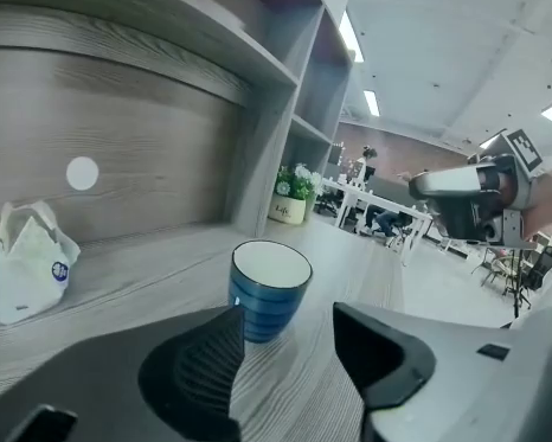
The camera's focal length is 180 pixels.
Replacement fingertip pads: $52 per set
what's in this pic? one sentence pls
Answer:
A gripper's two dark fingers are reaching toward a blue cup on a wood-grain surface, with shelving and an open workspace behind it.
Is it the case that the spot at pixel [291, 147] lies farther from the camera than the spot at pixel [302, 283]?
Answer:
Yes
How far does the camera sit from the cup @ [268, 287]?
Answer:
Approx. 5.3 inches
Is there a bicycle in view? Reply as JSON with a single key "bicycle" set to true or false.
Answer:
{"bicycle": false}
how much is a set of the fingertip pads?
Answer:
A set costs $52.
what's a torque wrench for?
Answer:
It tightens a bolt or nut to a specific torque.
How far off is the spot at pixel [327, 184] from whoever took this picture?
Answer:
Approx. 101.7 inches
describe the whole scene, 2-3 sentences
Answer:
A wide-angle gripper view shows a blue cup with a pale inside on a grey wood-grain surface, with a crumpled white bag on the left and a small potted plant further back. Grey wooden shelving stands behind them. On the right is a bright room with white tables, ceiling lights and a piece of equipment carrying a black-and-white square marker.
